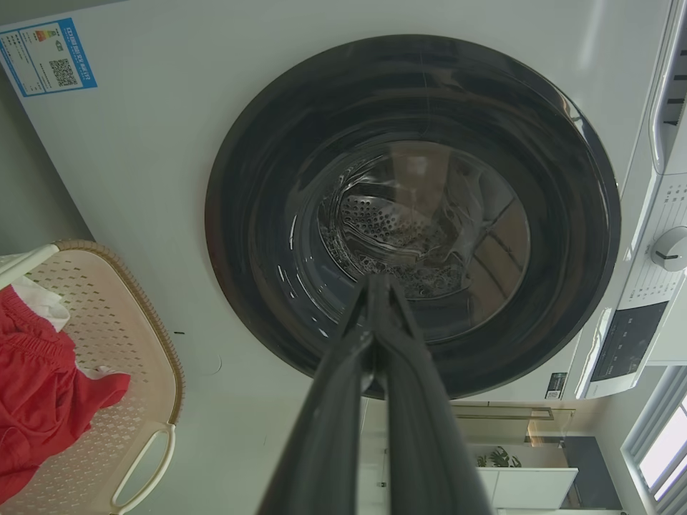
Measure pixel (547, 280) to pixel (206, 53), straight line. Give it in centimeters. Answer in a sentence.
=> Measured point to point, pixel (547, 280) and pixel (206, 53) are 46.1 centimeters apart.
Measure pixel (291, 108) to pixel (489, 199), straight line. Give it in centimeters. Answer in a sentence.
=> Measured point to point, pixel (291, 108) and pixel (489, 199) are 24.1 centimeters apart.
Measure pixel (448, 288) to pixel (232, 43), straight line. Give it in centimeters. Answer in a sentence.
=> Measured point to point, pixel (448, 288) and pixel (232, 43) are 39.8 centimeters apart.
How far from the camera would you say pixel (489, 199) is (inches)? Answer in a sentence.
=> In camera coordinates, pixel (489, 199) has a depth of 15.6 inches.
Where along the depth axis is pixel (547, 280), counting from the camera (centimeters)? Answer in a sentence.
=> From where the picture was taken, pixel (547, 280) is about 40.1 centimeters away.
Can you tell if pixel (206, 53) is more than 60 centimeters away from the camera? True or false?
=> false
